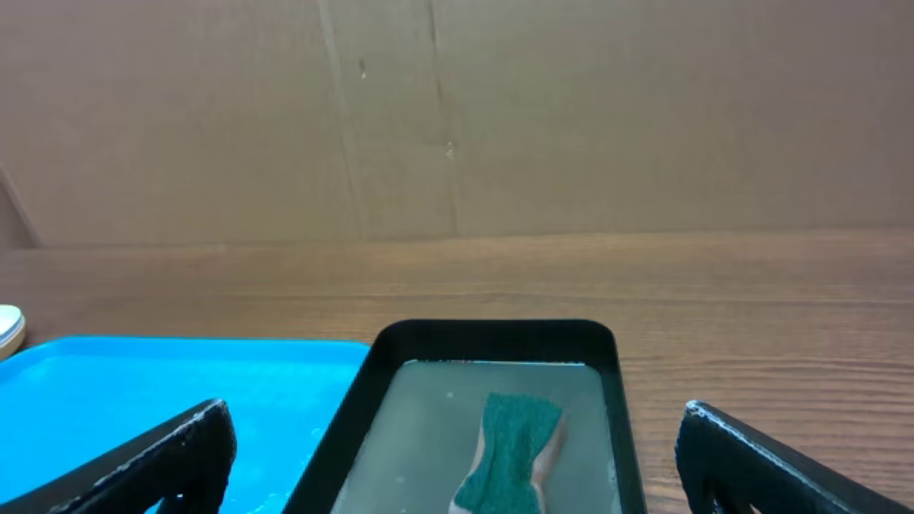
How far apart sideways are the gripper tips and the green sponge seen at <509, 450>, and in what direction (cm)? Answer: Looks like 3.3 centimeters to the right.
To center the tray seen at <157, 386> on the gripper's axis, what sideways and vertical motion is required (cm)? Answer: Shift 27.4 centimeters to the left and 21.5 centimeters down.
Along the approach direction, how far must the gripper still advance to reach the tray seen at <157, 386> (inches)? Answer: Roughly 10.3 inches.
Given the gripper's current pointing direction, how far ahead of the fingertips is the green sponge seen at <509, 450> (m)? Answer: Close to 0.135 meters.
